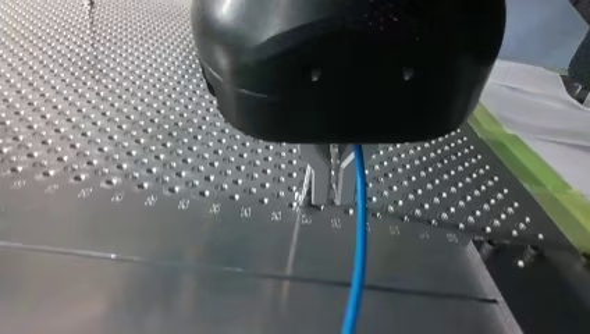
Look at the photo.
From where the picture was taken, pixel (170, 157) is about 0.316 metres away.
Taking depth into account, pixel (571, 280) and pixel (351, 292) are 0.152 metres apart.
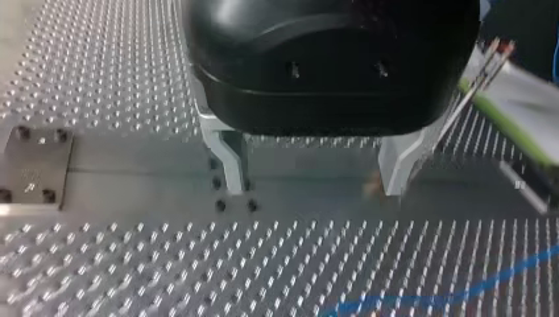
From where the picture was taken, pixel (40, 20) is about 0.528 metres away.
Taking depth into account, pixel (529, 44) and pixel (475, 262) are 0.887 metres apart.
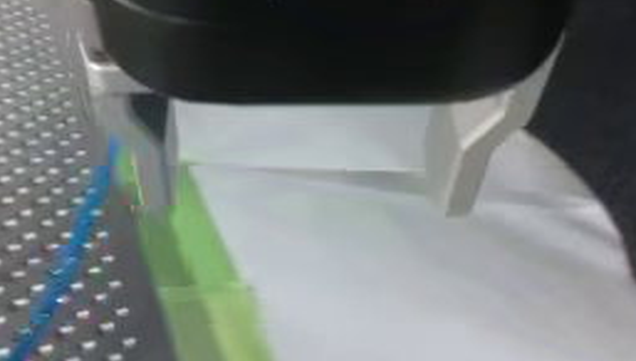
From where the picture was taken, pixel (206, 233) is about 0.453 metres away.
Taking depth into account, pixel (206, 233) and pixel (258, 260) are 0.036 metres apart.
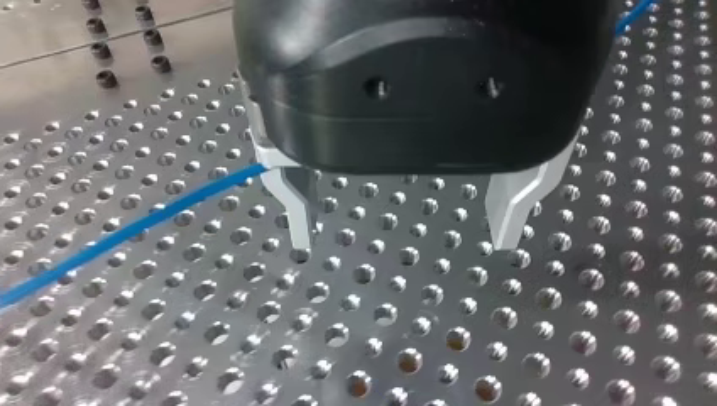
From where the picture was taken, pixel (680, 259) is about 0.208 metres away.
Taking depth into account, pixel (222, 166) and pixel (680, 259) are 0.204 metres apart.
